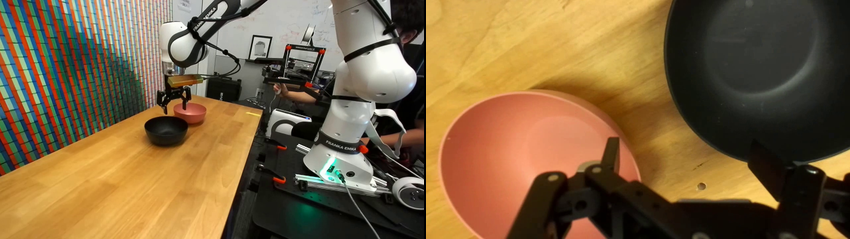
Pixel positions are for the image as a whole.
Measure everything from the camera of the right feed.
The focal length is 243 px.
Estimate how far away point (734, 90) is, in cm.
23.0
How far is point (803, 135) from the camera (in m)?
0.203
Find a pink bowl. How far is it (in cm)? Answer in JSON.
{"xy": [508, 142], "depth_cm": 25.5}
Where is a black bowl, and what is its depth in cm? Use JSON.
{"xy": [757, 110], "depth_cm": 23.0}
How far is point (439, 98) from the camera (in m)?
0.251
